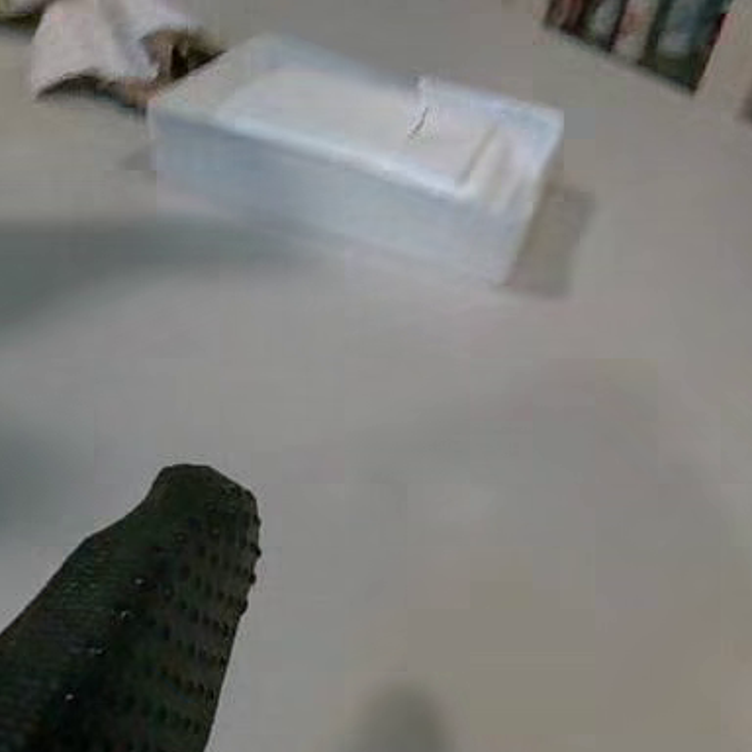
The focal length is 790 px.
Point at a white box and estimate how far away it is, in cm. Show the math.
Pixel: (357, 145)
Edge pixels: (158, 98), (540, 200)
Size in the image = sqrt((540 - 158)^2 + (200 - 98)^2) = 395 px
True size ≈ 15.4 cm
Distance = focal length * true size / size in the image = 790 * 15.4 / 395 = 30.8 cm
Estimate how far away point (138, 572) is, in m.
0.070
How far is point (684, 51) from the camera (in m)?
1.082
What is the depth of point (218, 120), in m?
0.301
